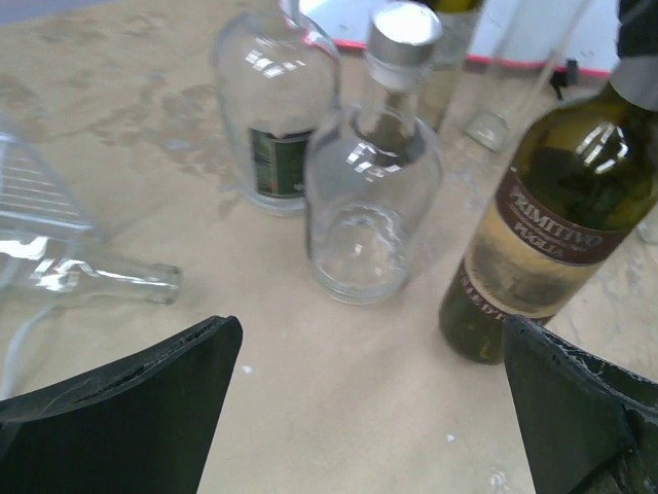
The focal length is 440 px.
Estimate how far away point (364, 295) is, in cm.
36.6
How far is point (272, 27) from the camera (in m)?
0.277
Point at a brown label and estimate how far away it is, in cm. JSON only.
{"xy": [579, 246], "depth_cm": 22.3}
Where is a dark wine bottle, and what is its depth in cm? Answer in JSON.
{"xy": [585, 177], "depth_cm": 20.1}
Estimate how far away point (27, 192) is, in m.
0.370
